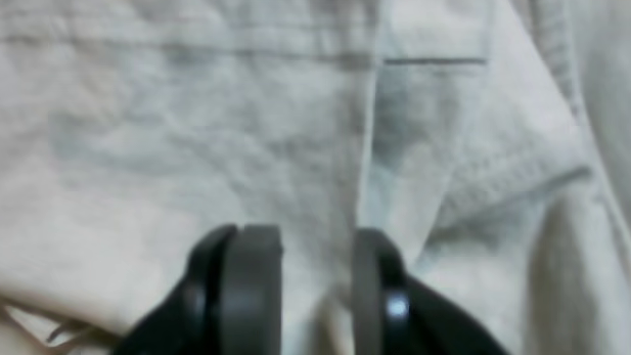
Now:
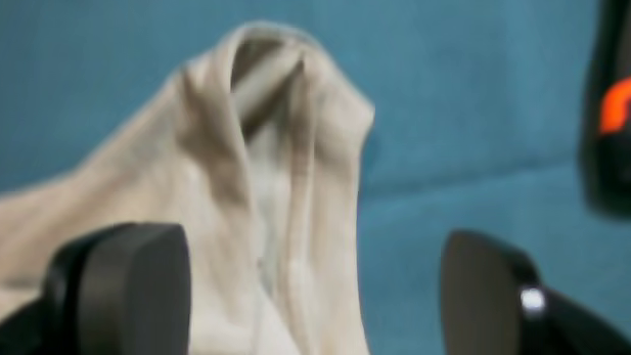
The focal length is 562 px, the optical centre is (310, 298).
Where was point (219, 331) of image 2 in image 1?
[436, 23]
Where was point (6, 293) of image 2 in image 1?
out of view
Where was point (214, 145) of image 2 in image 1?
out of view
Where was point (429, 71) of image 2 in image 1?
out of view
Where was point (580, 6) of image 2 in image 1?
out of view
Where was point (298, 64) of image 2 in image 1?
out of view
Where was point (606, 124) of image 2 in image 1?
out of view
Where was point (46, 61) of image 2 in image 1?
out of view
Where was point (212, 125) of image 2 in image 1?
out of view
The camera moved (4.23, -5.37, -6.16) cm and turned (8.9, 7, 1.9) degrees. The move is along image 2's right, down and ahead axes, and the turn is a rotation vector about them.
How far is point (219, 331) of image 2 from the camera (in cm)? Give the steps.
Match in image 1: (436, 23)
Lens distortion: small
With the camera's turn undone = (436, 23) rotated by (-8.9, -7, -1.9) degrees = (353, 126)
Disparity in y = 126 − 331 = -205 px
Pixels from centre = 126 − 298 = -172 px
Depth = (focal length × move down − pixels from centre × move ahead) ÷ disparity = (562 × (-5.37) − (-172) × (-6.16)) ÷ (-205) = (-3017.94 − 1059.52) ÷ (-205) = -4077.46 ÷ (-205) = 19.9 cm
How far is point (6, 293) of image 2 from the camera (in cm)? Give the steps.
Match in image 1: out of view, so can't triangulate
Depth ≈ 20.6 cm
